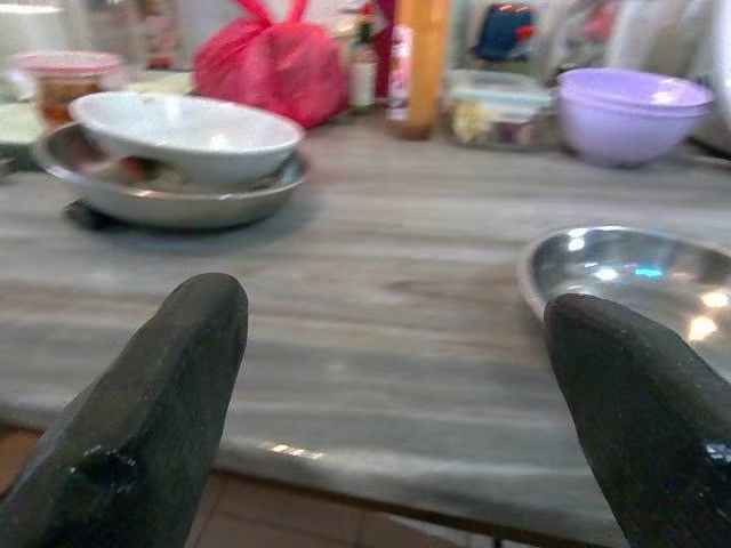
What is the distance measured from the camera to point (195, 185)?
0.29 meters

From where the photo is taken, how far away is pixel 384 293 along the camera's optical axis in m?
0.27

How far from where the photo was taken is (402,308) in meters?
0.26

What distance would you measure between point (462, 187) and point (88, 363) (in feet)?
1.04

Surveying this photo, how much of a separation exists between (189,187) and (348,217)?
0.11 m

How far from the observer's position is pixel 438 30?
47.2 centimetres

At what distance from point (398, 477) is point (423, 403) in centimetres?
3.7

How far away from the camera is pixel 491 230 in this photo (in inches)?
13.57

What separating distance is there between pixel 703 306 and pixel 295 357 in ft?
0.73

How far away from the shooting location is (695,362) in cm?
6.8

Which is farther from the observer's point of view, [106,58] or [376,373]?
[106,58]

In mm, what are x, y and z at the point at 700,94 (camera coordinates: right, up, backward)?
(334, 180, -469)

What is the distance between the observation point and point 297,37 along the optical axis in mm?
501

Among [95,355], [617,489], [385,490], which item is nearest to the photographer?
[617,489]

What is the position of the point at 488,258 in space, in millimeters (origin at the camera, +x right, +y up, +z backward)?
(77, 9, -306)

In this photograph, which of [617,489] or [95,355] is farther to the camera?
[95,355]

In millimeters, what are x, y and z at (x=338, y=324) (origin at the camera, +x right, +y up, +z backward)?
(-16, -27, -240)

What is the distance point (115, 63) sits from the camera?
39.8 centimetres

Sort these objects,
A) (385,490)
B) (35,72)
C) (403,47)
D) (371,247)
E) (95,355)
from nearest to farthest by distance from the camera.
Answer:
1. (385,490)
2. (95,355)
3. (371,247)
4. (35,72)
5. (403,47)

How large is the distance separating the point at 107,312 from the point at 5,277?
73 millimetres

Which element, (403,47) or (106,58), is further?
(403,47)

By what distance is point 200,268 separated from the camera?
276mm

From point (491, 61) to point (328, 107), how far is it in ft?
0.93
